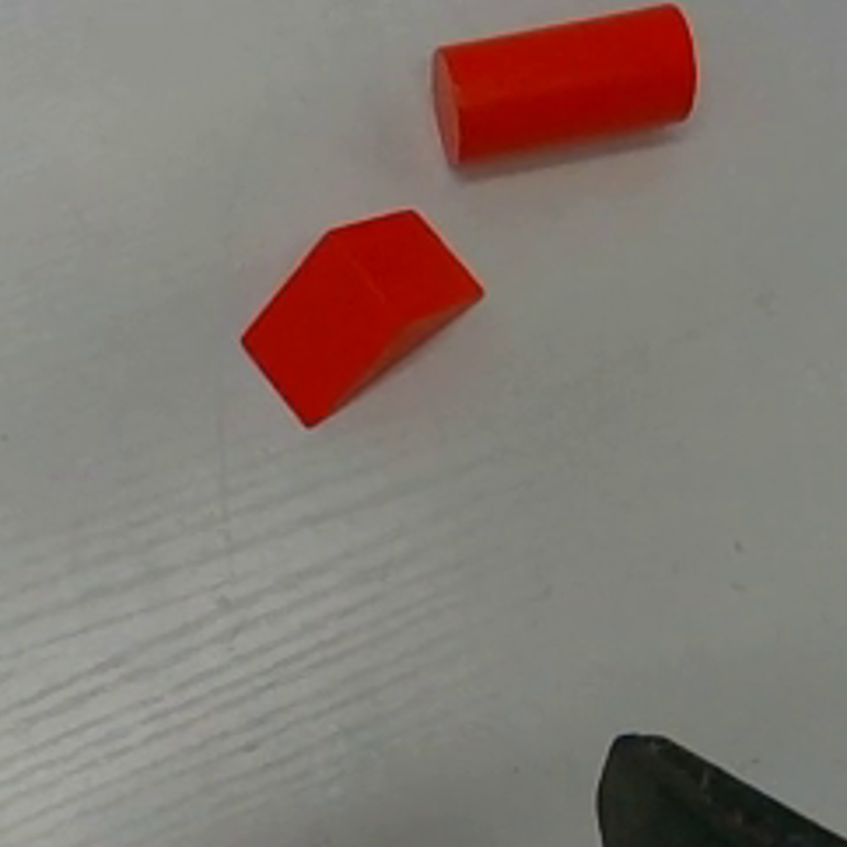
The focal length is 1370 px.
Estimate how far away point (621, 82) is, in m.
0.28
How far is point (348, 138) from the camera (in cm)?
29.6
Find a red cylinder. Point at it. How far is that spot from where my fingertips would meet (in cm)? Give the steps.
Where the fingertips would meet: pixel (208, 762), depth ≈ 14.9 cm
Red cylinder: pixel (617, 75), depth ≈ 27.5 cm
Forward = object depth - fingertip depth = 27.5 - 14.9 = 12.6 cm
Right of the fingertips ≈ 7.8 cm
Down from the fingertips ≈ -12.4 cm
Distance = √(forward² + right² + down²) = √(12.6² + 7.8² + (-12.4)²) = 19.3 cm
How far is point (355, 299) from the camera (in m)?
0.27
